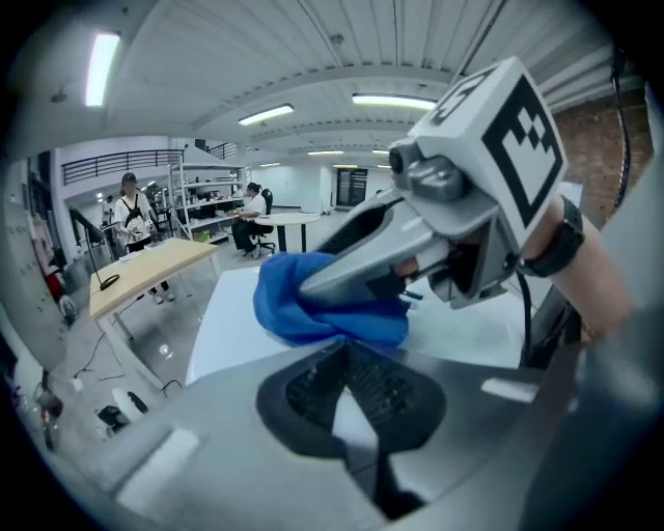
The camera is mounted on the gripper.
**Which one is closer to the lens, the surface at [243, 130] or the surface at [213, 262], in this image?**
surface at [213, 262]

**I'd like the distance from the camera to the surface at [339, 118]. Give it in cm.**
274.1

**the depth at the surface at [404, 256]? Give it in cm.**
9.6

